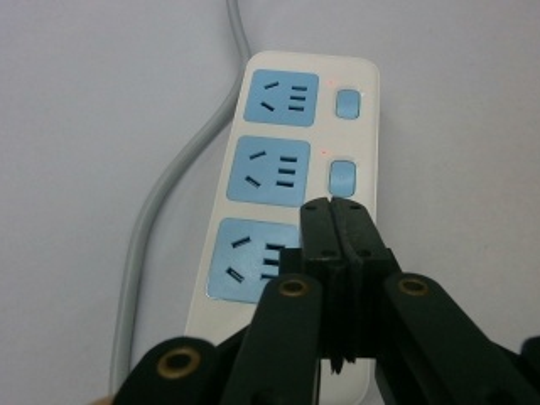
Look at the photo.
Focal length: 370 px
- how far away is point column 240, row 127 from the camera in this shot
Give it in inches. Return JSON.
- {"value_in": 7.1}
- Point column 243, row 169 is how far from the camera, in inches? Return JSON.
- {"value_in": 6.7}
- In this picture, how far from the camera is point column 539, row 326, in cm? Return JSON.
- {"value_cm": 15.7}
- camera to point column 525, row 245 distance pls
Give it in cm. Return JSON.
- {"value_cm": 17.3}
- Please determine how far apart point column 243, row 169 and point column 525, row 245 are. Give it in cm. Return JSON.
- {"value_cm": 14.5}
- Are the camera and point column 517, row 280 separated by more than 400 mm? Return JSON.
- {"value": false}
